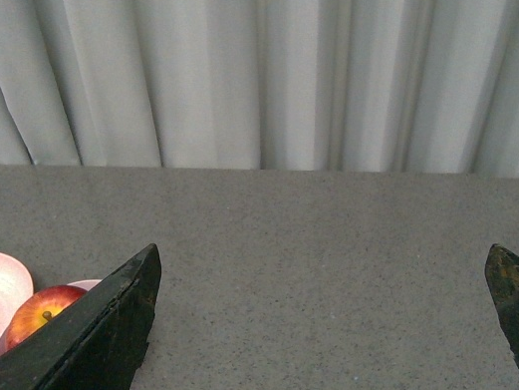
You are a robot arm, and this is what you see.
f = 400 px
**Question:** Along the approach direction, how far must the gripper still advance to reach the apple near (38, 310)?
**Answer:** 5.8 in.

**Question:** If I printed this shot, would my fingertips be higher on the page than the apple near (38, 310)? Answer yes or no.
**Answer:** Yes.

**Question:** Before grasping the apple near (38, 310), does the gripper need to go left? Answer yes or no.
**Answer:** Yes.

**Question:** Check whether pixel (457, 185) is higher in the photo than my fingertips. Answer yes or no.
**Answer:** Yes.

